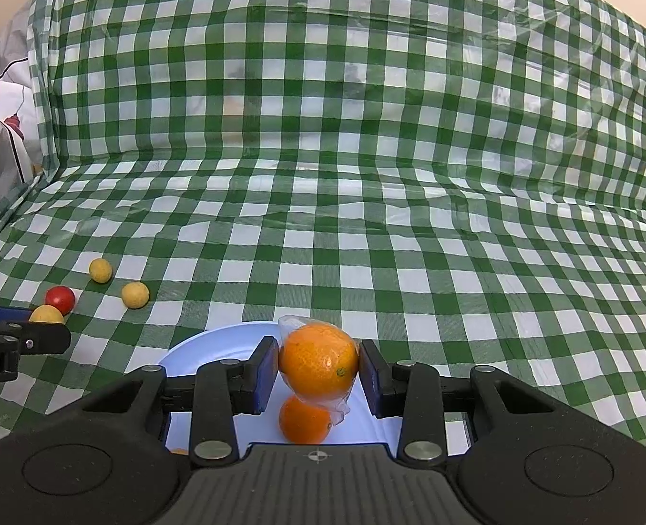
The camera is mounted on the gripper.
### The plastic-wrapped orange located at column 318, row 365 vs the spot at column 286, row 397: is the first one nearer the camera?
yes

### How much distance separates the camera from the spot at column 204, row 139? Report lengths in inches. No need to be exact.
21 inches from the camera.

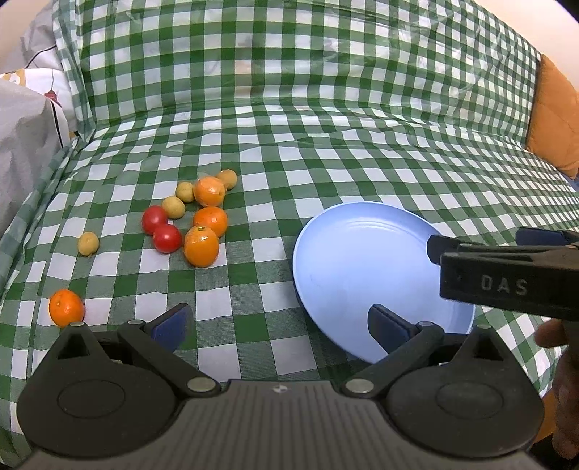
### The spot at column 304, row 250 vs the spot at column 469, row 194: is the first one nearer the camera?
yes

### How much distance separates the camera from the light blue plate located at column 347, row 267? Report lengths in inches. No need to be exact.
11 inches from the camera.

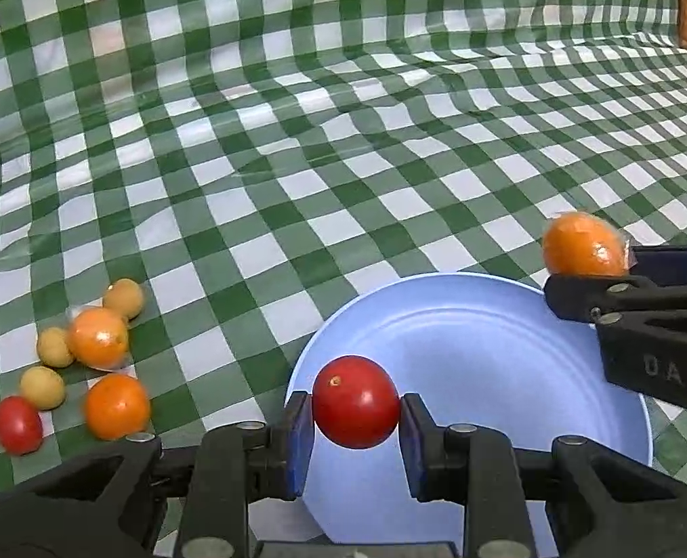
### The blue plate located at column 495, row 346 vs the red tomato located at column 354, row 401: is the first one nearer the camera?
no

### How much distance separates the camera from the spot at column 501, row 91? Report lengths in inches. No need to be exact.
21 inches from the camera.

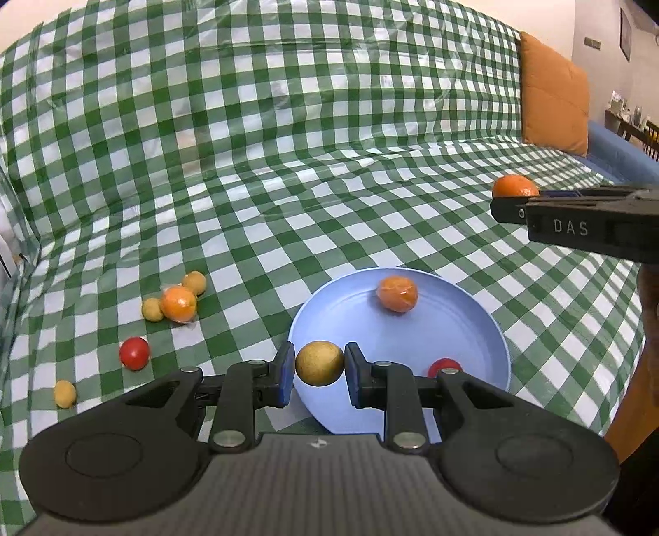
### The spot at column 398, row 508 vs the small round tan fruit located at column 319, row 364: is the first one nearer the camera?
yes

### How much distance separates the camera from the spot at column 115, row 78? Report lengths in inches. No need to be exact.
13 inches from the camera.

